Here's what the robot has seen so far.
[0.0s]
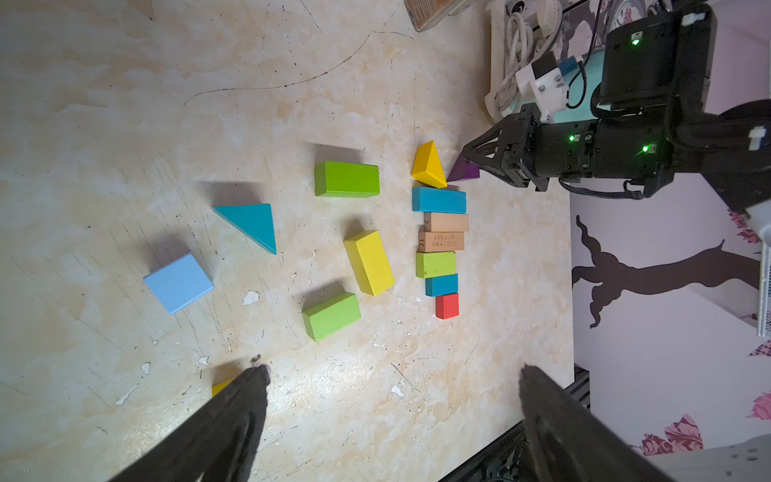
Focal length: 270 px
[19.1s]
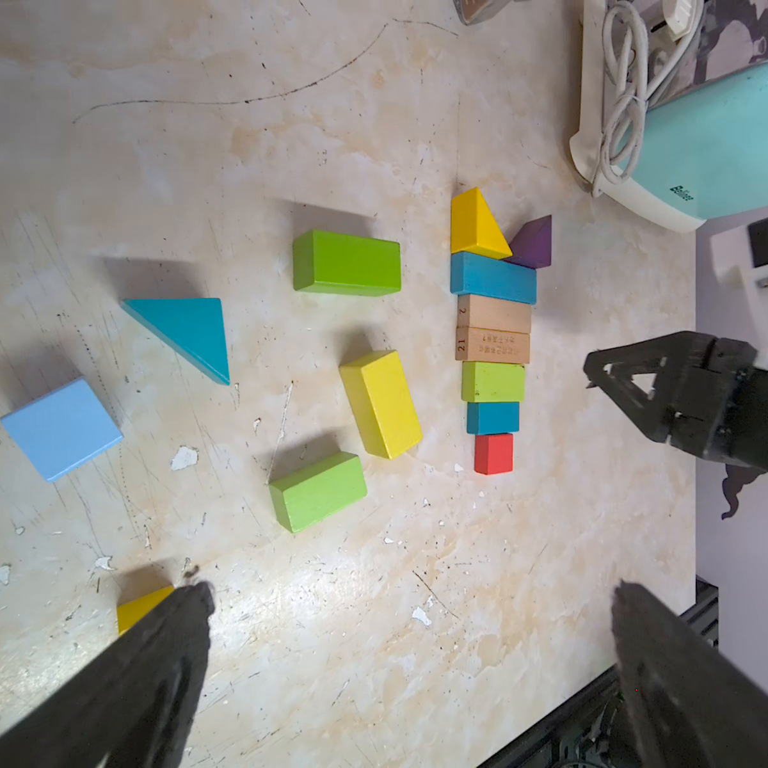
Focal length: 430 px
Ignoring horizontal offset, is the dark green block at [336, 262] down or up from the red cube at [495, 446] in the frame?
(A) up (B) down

(A)

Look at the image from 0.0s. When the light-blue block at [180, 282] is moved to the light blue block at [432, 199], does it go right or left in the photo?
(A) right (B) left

(A)

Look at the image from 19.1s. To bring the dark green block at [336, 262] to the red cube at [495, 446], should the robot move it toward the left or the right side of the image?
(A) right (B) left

(A)

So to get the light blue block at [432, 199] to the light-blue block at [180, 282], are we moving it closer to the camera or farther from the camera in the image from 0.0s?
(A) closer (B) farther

(A)

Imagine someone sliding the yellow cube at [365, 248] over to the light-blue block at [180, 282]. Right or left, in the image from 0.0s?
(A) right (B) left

(B)

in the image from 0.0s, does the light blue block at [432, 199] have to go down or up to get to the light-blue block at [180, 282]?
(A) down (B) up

(A)

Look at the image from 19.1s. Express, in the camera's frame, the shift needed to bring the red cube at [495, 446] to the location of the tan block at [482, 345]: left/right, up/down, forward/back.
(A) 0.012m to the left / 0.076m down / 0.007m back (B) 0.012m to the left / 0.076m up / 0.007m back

(B)

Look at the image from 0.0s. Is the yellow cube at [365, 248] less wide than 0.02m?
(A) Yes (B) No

(B)

